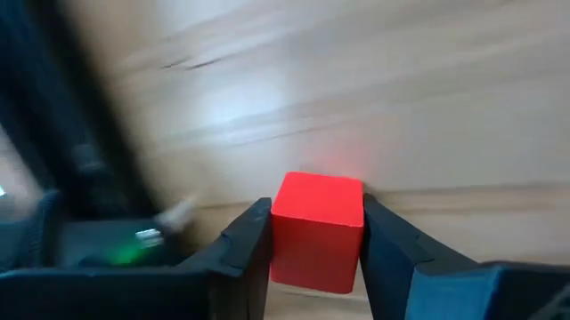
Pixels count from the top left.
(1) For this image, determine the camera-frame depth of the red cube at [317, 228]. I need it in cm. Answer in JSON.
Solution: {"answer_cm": 8.5}
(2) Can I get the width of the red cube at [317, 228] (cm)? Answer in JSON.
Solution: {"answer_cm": 2.7}
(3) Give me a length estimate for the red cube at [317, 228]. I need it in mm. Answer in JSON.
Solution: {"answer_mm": 39}
